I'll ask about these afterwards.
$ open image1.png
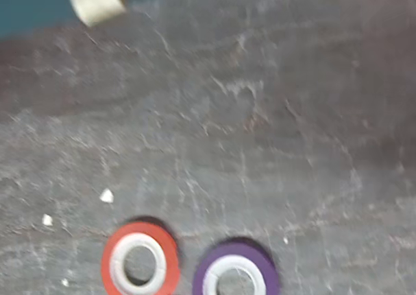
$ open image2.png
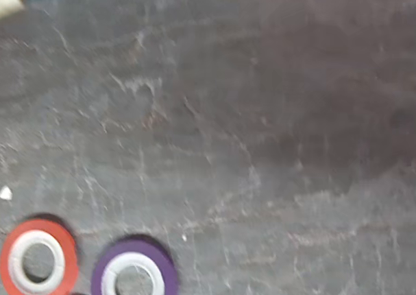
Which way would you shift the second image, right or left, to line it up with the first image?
right

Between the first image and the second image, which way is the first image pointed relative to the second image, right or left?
left

